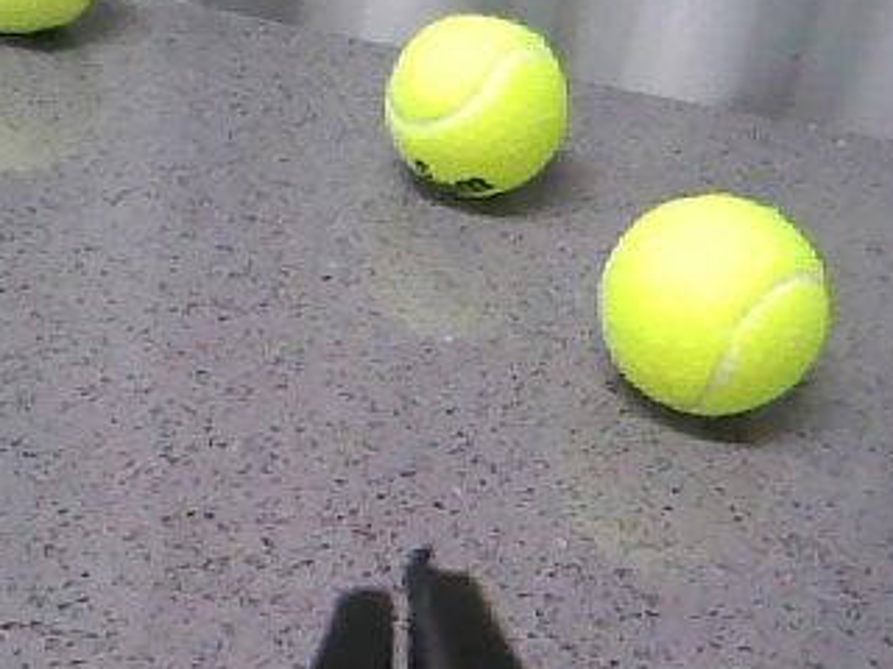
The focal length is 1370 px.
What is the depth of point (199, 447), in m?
0.379
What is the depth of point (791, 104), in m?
0.662
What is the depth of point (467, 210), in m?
0.514
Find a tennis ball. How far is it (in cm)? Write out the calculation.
Pixel: (713, 291)
Endpoints: (601, 303), (830, 303)
Span in the image = 830 − 601 = 229 px
True span ≈ 6.6 cm
Distance = focal length × true span ÷ span in the image = 1370 × 6.6 ÷ 229 = 39.5 cm
